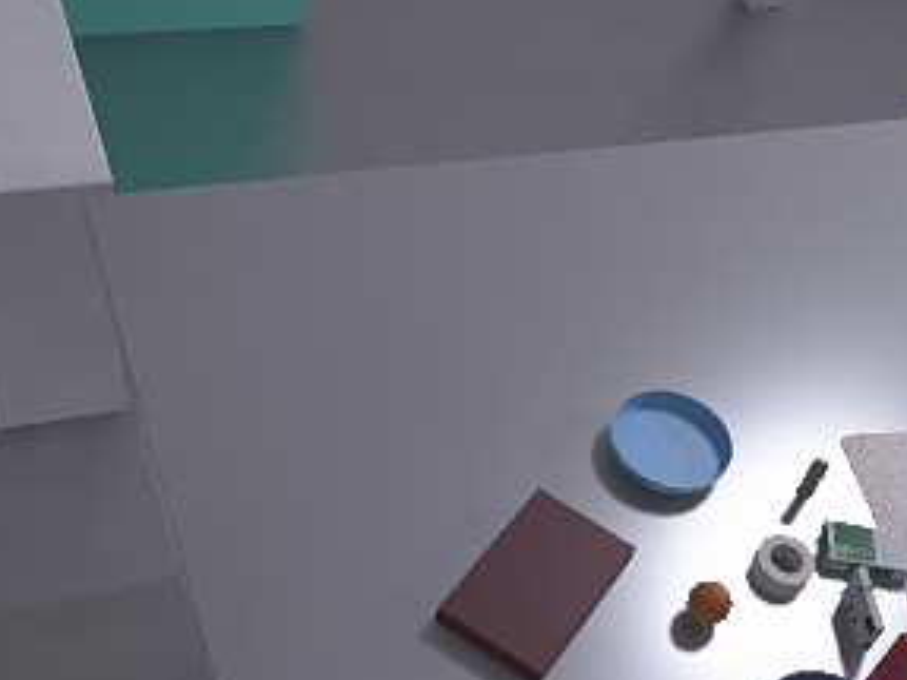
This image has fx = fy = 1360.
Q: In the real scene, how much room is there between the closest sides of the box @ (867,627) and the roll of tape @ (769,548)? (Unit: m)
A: 0.031
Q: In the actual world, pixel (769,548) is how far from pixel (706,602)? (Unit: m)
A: 0.105
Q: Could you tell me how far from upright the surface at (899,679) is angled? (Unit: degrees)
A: 0
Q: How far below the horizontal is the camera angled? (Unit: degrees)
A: 46
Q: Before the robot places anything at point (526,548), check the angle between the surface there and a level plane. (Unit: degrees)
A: 0
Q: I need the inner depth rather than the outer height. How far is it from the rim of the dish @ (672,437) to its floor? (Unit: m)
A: 0.018
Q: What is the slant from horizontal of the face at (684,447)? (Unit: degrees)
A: 0
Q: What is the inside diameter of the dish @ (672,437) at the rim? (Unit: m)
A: 0.117
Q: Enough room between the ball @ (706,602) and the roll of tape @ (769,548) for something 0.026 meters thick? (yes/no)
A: yes
